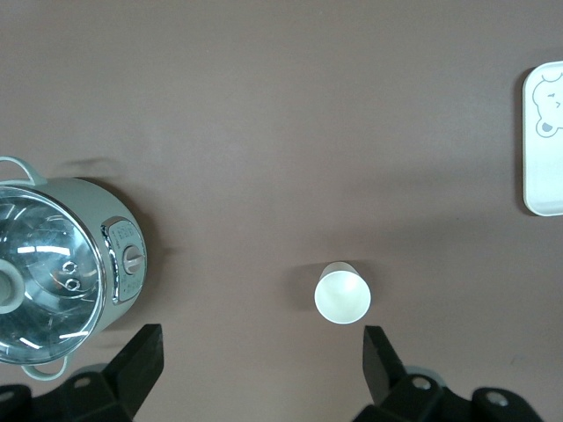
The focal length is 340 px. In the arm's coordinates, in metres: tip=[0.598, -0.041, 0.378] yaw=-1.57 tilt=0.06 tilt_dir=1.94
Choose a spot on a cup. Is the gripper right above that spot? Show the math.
Cup: at (343, 296)
Going straight down, the gripper lands at: (291, 227)
Offset right in the image ≈ 0.072 m
Offset up in the image ≈ -0.083 m
Image right, in the arm's axes = (cos(yaw), sin(yaw)) = (cos(-1.57), sin(-1.57)) = (0.001, -1.000)
Image up, in the arm's axes = (-sin(yaw), cos(yaw)) = (1.000, 0.001)
Move = offset right × image right + offset up × image up = 0.072 × (0.001, -1.000) + (-0.083) × (1.000, 0.001) = (-0.083, -0.072) m
New position = tip + move = (0.598, -0.041) + (-0.083, -0.072) = (0.515, -0.113) m
Distance to move = √((-0.083)² + (-0.072)²) = 0.110 m
Lined up (within 0.02 m)? 0.110 ≥ 0.02, so no
